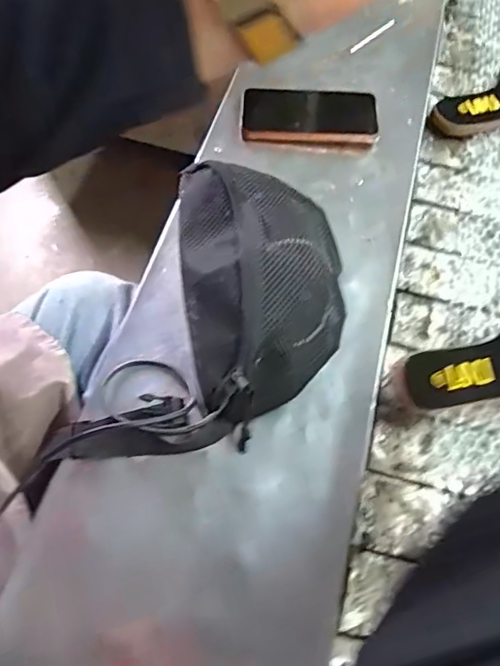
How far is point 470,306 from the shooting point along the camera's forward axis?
1.795 ft

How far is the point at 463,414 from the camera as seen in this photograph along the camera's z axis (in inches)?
19.18

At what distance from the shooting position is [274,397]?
1.429 feet

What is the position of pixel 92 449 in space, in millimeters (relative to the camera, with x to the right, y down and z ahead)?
(-130, 96, 425)

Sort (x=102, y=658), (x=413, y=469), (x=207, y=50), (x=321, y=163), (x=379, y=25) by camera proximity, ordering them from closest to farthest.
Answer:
(x=207, y=50) < (x=102, y=658) < (x=413, y=469) < (x=321, y=163) < (x=379, y=25)

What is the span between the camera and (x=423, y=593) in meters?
0.216

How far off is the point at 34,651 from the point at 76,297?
12.63 inches

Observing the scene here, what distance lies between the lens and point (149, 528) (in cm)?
41.3

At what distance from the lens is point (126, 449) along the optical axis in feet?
1.402

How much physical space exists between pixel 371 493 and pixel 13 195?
133.3 centimetres

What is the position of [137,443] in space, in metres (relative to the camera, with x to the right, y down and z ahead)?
(-0.093, 0.092, 0.426)

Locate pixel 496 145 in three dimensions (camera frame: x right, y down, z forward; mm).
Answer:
(312, -237, 650)

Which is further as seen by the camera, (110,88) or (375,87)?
(375,87)

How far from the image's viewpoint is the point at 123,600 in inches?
15.77

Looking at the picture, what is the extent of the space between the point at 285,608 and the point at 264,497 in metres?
0.082

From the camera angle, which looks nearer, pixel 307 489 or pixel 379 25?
pixel 307 489

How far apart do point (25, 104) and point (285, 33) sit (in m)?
0.144

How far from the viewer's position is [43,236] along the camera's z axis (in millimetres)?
1466

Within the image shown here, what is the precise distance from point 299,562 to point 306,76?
0.555 metres

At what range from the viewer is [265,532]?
0.412 meters

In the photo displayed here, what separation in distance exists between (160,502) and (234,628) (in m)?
0.108

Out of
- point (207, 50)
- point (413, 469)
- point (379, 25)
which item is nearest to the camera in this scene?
point (207, 50)

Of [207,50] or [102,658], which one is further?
[102,658]
